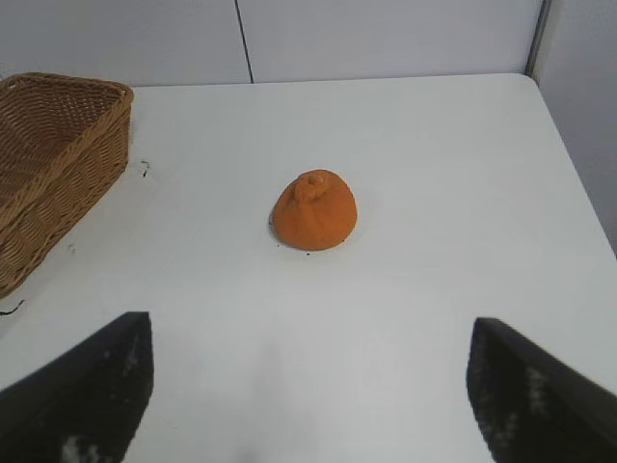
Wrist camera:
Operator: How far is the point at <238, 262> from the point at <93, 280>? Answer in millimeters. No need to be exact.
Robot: 137mm
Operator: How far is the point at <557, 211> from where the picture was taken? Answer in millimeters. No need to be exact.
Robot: 498mm
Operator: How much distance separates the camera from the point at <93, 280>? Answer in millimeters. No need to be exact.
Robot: 470mm
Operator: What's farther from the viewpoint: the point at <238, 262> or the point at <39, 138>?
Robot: the point at <39, 138>
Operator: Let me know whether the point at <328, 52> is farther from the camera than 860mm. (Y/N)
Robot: N
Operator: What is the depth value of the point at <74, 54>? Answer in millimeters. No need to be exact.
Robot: 689mm
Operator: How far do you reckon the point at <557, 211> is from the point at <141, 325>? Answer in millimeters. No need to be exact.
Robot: 481mm
